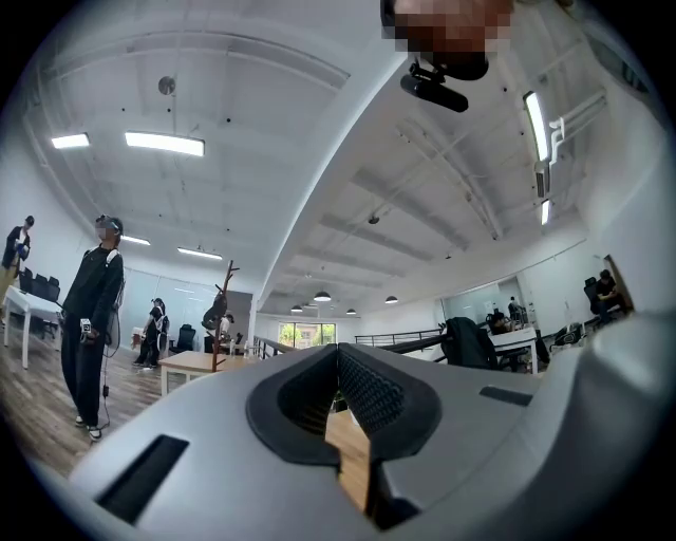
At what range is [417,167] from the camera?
89.73 inches

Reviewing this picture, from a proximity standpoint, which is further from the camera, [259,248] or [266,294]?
[259,248]

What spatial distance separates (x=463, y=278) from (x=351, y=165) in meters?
6.122

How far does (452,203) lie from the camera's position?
2975 millimetres

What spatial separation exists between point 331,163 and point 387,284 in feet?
22.347

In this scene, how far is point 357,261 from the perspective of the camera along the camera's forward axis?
18.020 feet

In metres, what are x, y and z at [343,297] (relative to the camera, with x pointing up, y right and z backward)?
(-1.367, 0.297, -7.123)

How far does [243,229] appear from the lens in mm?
3626

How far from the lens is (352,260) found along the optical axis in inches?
212.15

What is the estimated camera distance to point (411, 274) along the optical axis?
6458mm

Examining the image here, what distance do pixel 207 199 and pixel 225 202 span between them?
1.345 feet

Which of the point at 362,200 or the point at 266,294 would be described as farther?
the point at 266,294

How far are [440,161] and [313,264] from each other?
172.76 inches

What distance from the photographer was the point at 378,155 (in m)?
2.136

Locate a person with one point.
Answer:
(94, 306)

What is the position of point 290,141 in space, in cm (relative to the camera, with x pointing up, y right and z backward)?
(182.4, -66.6, -189.8)

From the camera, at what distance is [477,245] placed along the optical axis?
4.609 metres
